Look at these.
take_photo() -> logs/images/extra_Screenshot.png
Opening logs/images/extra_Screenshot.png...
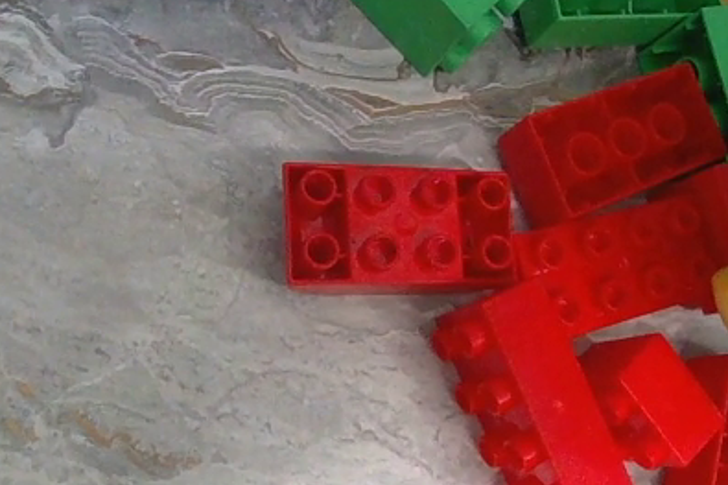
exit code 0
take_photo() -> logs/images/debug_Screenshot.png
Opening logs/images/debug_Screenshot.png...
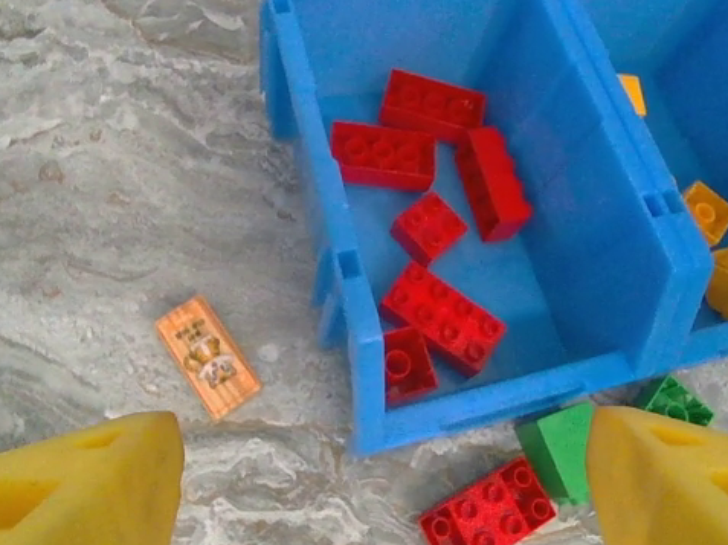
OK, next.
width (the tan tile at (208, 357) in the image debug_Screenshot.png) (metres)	0.028
